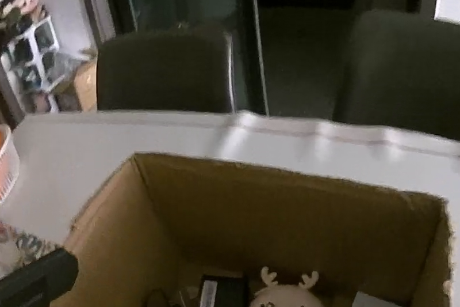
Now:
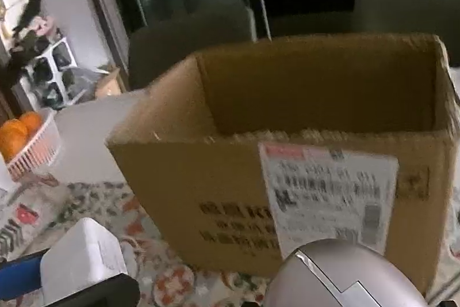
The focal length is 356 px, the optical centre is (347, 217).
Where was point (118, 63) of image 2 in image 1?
[100, 49]
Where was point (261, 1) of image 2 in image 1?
[254, 0]
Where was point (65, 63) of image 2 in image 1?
[47, 43]
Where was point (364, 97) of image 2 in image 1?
[339, 244]
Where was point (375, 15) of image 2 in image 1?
[373, 52]
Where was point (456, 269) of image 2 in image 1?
out of view
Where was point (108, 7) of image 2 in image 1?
out of view
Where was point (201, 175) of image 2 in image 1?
out of view
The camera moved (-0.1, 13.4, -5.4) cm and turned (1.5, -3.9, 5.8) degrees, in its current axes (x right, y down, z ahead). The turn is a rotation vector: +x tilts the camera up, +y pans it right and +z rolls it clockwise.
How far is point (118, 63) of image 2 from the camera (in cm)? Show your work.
In image 1: (100, 49)
Lens distortion: too large to triangulate
Estimated depth ≈ 146.8 cm
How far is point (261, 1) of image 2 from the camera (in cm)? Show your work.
In image 1: (254, 0)
Lens distortion: too large to triangulate
Estimated depth ≈ 130.4 cm
